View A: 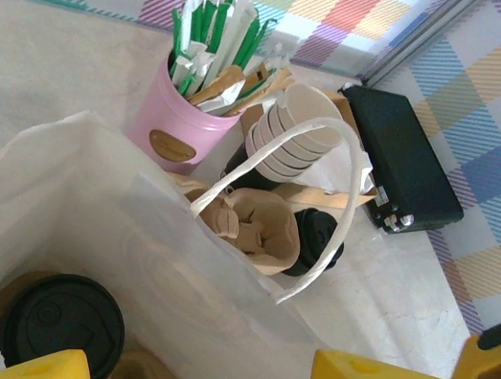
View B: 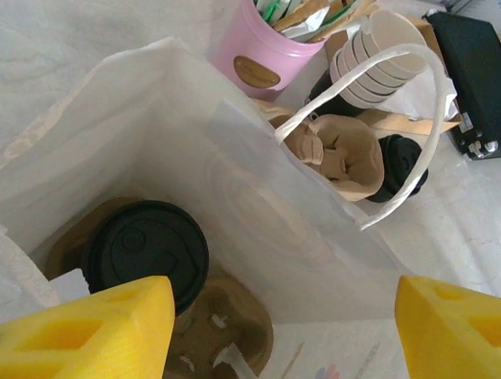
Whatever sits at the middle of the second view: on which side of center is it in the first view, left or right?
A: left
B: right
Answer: A
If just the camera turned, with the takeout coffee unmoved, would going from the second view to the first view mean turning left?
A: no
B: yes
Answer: A
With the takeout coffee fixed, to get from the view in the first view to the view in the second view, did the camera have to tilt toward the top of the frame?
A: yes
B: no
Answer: B
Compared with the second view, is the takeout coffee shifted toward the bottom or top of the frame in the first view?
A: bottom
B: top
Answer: A
